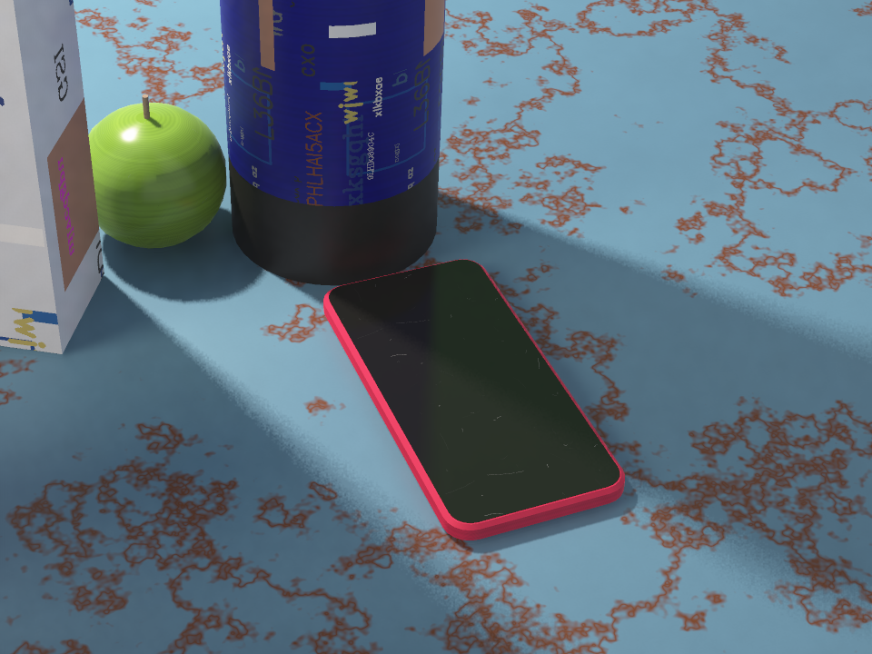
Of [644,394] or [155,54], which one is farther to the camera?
[155,54]

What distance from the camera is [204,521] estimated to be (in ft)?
2.012

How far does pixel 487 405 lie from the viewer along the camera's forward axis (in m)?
0.652

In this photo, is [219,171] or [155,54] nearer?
[219,171]

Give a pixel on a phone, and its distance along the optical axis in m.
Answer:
[471, 400], 0.654 m

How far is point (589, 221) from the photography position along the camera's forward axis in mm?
759

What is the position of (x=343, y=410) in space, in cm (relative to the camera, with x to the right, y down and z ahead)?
(-3.5, 3.1, 66.0)

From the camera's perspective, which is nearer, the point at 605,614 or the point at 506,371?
the point at 605,614

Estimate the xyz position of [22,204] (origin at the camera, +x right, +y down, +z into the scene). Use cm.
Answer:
(-15.0, -4.4, 63.5)

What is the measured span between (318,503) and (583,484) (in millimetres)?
94

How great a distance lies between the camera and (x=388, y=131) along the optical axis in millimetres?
678

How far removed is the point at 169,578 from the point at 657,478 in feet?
0.588

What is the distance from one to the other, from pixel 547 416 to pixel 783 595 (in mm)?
110

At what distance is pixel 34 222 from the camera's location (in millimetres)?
639

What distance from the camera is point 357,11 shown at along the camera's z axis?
63.9 centimetres

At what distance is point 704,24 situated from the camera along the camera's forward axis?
0.893 m

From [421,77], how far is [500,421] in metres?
0.138

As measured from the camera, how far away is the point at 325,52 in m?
0.648
